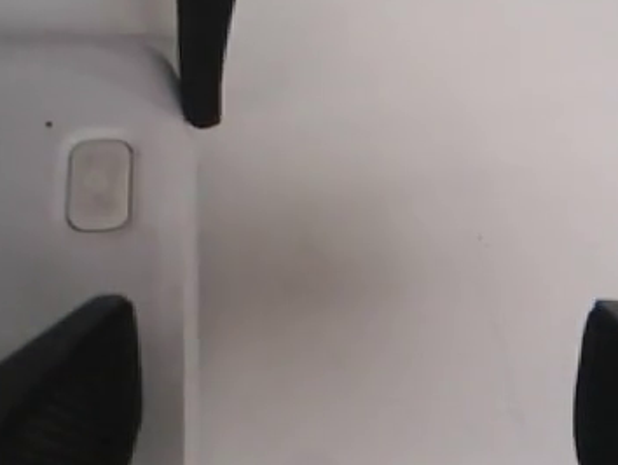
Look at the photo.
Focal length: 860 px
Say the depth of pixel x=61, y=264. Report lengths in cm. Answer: 15.9
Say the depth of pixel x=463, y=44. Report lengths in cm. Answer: 20.5
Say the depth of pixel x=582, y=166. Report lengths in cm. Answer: 19.9
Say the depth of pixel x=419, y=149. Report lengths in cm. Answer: 19.8
